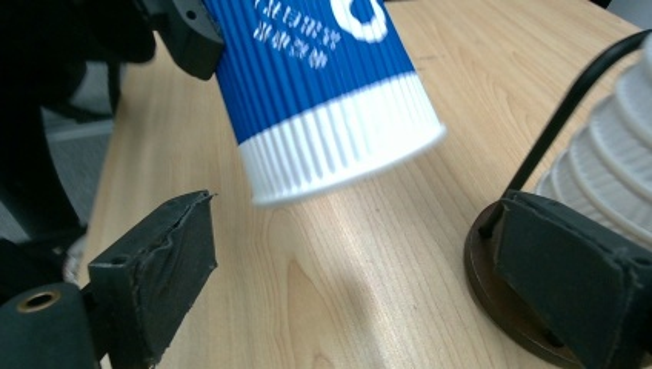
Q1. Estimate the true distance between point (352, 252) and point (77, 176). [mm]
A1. approximately 1187mm

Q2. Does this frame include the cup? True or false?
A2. true

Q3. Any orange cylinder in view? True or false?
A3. false

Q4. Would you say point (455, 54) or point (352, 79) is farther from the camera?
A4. point (455, 54)

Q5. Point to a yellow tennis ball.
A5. not in this picture

